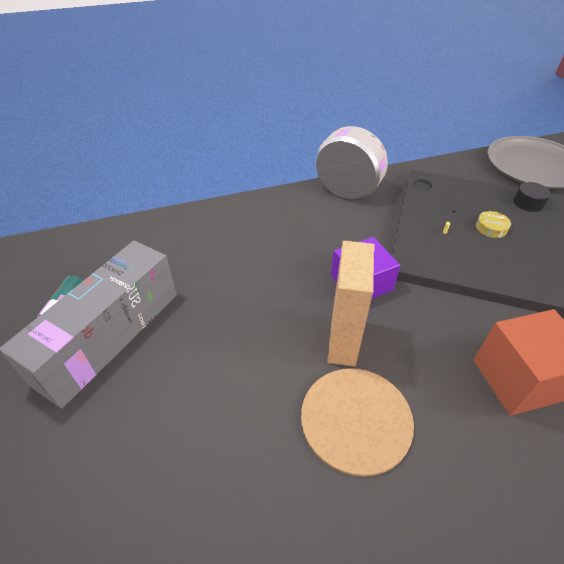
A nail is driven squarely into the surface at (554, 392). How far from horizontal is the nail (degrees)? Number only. 0
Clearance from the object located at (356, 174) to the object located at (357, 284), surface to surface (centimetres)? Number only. 18.0
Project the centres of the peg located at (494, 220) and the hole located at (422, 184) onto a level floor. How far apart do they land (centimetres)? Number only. 10.5
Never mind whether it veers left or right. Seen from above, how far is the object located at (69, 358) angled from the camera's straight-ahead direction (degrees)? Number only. 31
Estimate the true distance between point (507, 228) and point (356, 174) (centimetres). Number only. 17.9
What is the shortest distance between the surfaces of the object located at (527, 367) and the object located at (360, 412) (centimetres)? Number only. 7.8
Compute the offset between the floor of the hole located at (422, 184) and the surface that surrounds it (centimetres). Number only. 0.4
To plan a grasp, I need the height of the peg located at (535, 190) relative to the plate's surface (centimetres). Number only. 1.9
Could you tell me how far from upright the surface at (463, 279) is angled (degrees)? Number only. 89
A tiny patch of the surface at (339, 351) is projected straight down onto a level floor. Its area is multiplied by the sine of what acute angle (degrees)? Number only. 0
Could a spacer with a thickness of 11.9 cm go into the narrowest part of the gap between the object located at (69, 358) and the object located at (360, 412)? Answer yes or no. Yes
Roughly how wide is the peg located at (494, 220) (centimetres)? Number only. 3.4
